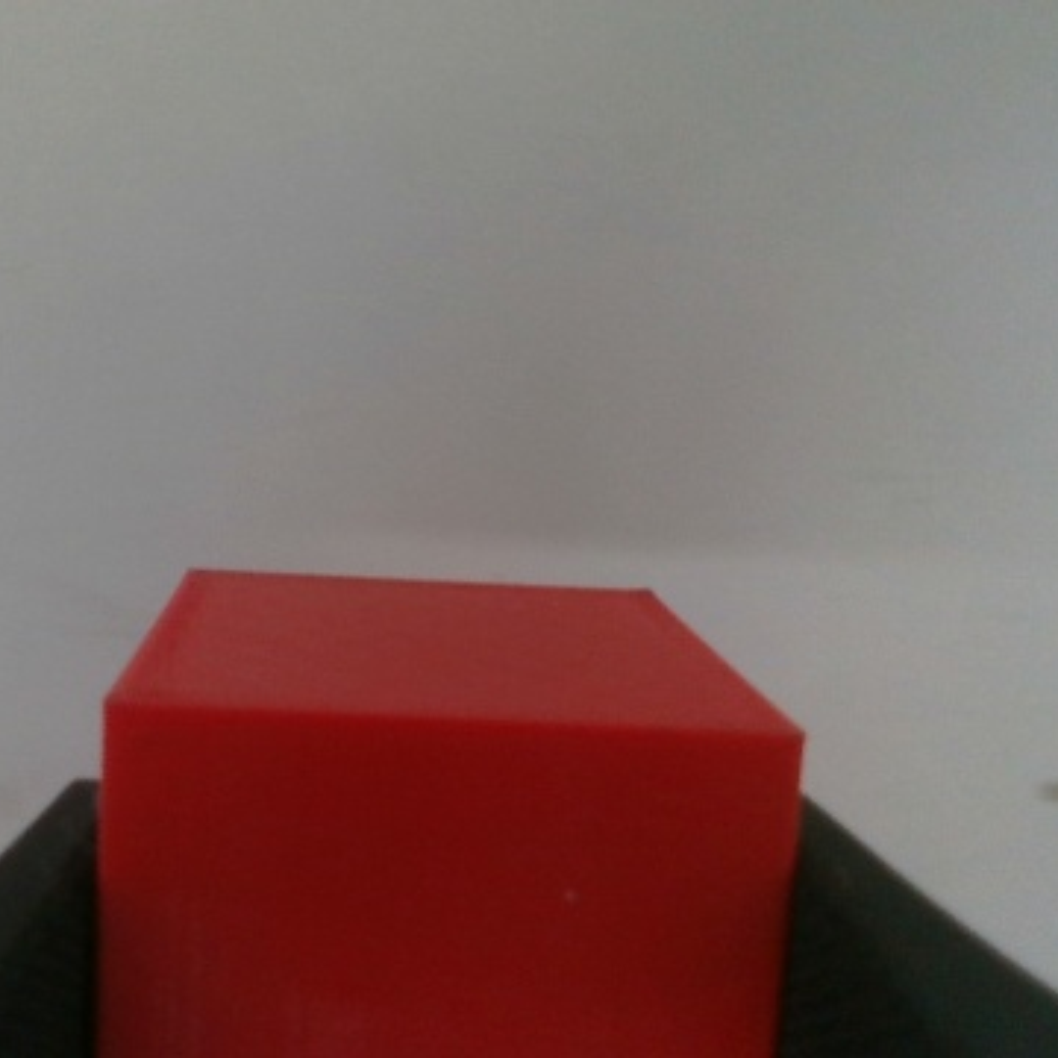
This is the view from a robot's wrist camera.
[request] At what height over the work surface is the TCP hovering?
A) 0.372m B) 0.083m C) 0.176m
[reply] B
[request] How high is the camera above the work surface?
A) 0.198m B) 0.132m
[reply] A
